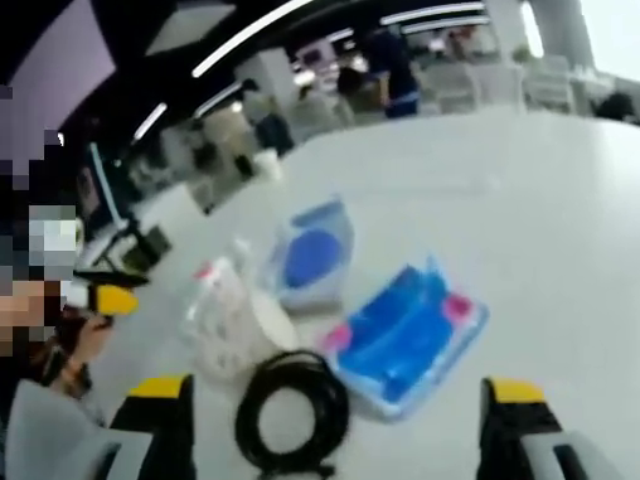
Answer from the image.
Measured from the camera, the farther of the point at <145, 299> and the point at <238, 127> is the point at <238, 127>.
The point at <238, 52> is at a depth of 13.9 ft.
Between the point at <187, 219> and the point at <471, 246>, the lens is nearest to the point at <471, 246>.
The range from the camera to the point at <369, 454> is 0.5 ft.
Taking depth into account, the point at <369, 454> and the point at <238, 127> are 17.5 ft apart.
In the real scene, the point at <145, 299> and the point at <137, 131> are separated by 16.2 ft, point to point.
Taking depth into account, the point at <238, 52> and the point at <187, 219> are 14.0 ft apart.
